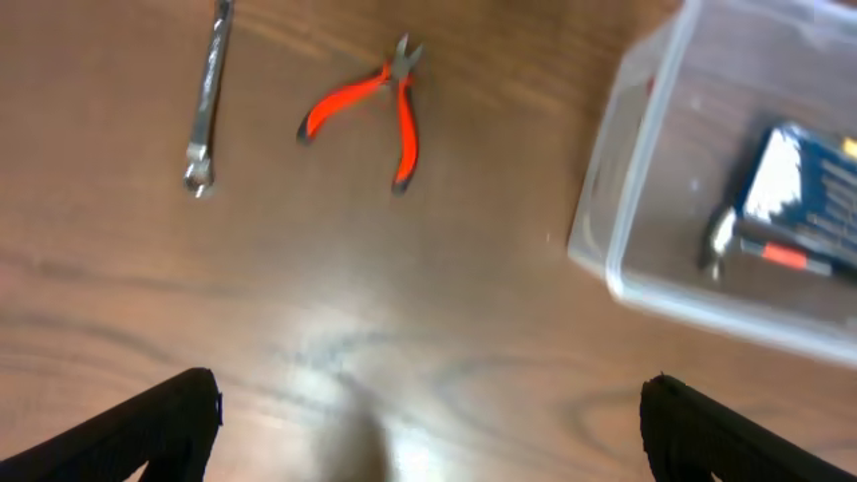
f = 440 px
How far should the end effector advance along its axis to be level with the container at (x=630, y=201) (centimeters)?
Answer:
~15.1 centimeters.
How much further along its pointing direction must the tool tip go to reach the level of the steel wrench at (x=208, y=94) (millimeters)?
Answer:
~247 millimeters.
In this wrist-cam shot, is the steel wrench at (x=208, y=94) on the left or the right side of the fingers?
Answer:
Left.
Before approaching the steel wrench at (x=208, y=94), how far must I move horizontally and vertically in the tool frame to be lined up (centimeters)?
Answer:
Left 15.8 centimeters; up 3.1 centimeters.
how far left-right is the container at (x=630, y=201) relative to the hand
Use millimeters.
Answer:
Right 108 millimeters.
